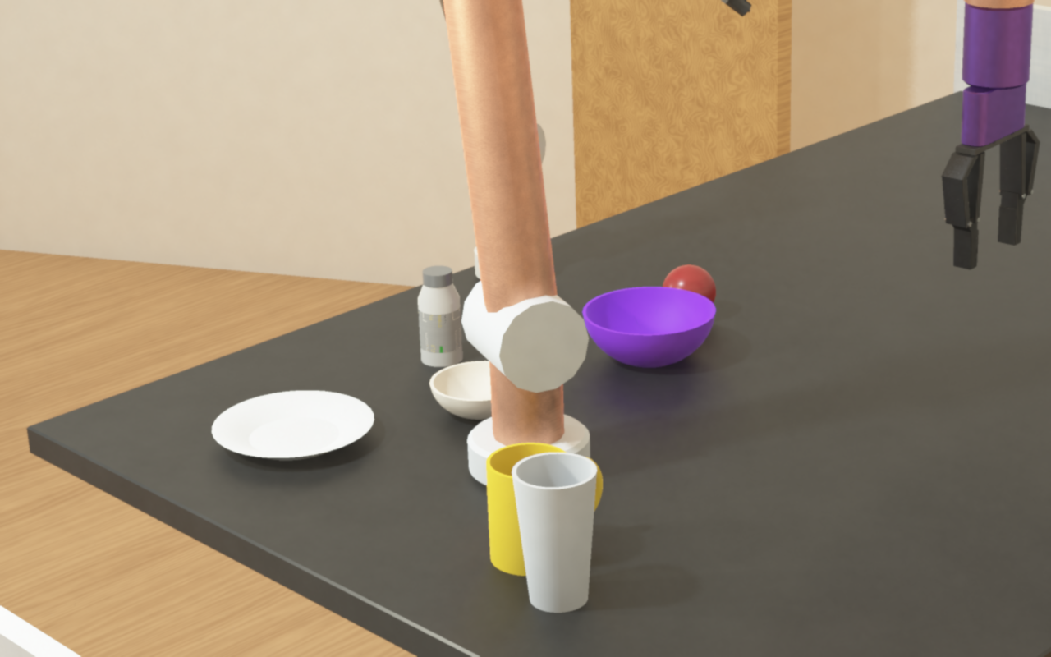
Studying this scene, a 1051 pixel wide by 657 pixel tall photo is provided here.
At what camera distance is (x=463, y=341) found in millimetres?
2173

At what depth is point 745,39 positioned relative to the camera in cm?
366.8

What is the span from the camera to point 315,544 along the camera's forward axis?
5.777 feet

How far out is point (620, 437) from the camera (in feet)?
6.360

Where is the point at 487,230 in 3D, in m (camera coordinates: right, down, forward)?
(-0.032, -0.083, 1.769)

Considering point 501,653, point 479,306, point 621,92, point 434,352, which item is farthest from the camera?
point 621,92

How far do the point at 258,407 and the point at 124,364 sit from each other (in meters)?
2.361

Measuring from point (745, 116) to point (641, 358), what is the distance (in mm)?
1733

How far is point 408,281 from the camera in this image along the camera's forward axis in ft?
15.271

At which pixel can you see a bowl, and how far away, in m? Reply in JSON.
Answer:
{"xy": [649, 319], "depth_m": 2.157}

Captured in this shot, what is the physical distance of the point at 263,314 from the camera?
4.524 metres

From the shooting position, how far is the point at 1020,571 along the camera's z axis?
1.674m

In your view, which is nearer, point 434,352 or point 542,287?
point 542,287

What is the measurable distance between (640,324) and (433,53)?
7.778 ft

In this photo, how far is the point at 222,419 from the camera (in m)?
1.970

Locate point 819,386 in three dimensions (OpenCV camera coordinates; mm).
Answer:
(286, 56, 2031)

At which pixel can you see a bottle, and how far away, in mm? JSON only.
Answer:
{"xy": [439, 319], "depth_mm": 2092}

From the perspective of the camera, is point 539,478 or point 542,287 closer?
point 539,478

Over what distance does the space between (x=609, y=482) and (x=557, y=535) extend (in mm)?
250
